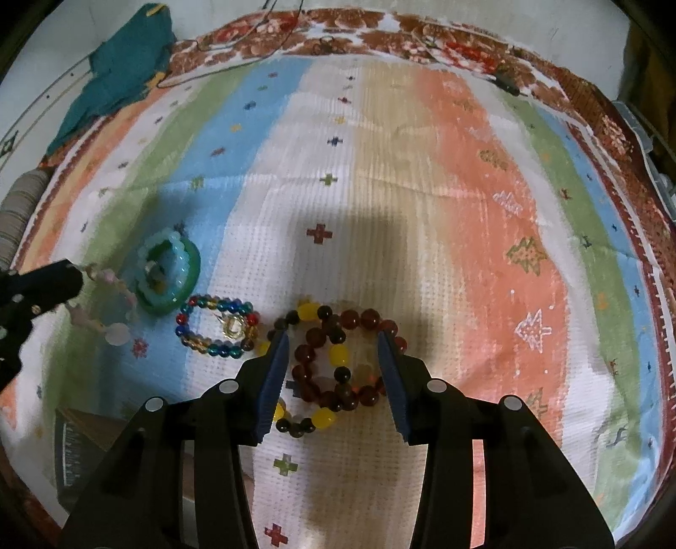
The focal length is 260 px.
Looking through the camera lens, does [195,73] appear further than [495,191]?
Yes

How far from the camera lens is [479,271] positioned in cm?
18.8

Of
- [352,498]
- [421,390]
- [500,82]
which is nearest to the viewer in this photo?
[421,390]

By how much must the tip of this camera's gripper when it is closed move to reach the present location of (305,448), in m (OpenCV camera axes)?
(-0.021, 0.072, 0.008)

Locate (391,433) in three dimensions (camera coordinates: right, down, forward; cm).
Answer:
(3.4, 10.0, 14.1)

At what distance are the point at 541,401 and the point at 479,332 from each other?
89mm

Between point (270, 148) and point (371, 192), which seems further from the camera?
point (270, 148)

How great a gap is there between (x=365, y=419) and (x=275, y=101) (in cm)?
39.1

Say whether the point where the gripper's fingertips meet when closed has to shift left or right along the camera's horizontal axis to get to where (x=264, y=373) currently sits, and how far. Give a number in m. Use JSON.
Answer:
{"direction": "left", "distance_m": 0.027}

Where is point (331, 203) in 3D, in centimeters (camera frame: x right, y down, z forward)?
(-0.5, -6.1, 21.4)

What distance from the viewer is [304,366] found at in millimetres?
160

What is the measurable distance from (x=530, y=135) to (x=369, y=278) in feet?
1.296

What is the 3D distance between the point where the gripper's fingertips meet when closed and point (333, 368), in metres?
0.039

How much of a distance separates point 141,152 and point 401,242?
0.392m

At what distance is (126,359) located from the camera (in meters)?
0.159

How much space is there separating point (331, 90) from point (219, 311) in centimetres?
34.5

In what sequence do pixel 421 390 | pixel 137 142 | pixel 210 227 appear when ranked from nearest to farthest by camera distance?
pixel 421 390
pixel 210 227
pixel 137 142

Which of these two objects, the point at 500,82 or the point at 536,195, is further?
the point at 500,82

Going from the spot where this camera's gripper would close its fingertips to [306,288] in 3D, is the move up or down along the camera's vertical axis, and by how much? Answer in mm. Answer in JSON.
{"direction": "up", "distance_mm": 27}

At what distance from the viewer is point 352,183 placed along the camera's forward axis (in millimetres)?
223

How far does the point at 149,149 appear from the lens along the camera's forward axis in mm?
279

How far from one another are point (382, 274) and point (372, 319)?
0.038 meters

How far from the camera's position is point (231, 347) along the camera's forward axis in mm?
166

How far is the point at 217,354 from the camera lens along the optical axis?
16.5 cm

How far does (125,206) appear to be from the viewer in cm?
23.1

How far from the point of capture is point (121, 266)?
0.196 meters

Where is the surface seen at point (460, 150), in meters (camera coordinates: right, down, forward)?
(0.142, -0.144, 0.251)
